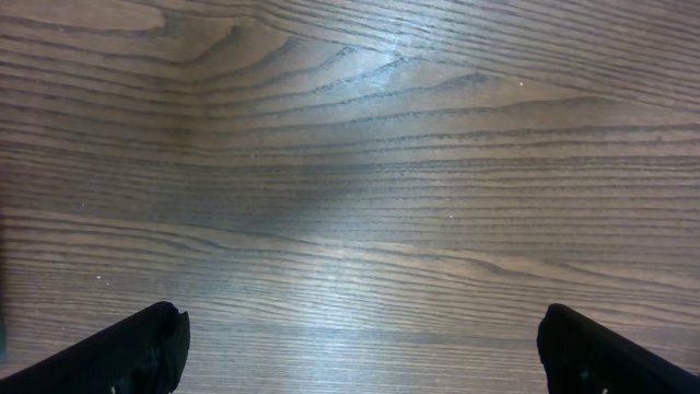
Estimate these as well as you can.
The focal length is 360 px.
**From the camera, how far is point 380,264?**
25.2 cm

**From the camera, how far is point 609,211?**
26.1 cm

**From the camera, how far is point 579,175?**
24.8 cm

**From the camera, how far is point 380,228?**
24.2 cm

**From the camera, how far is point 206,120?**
20.7 cm

